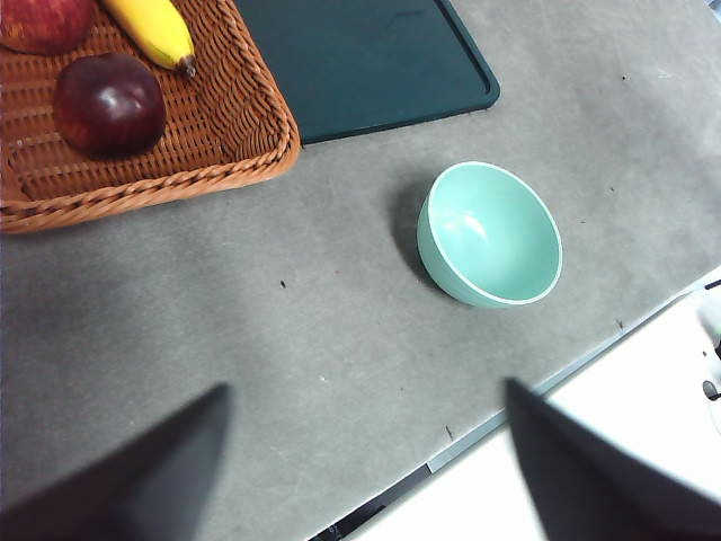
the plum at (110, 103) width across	6.1 cm.
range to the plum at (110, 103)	28.7 cm.
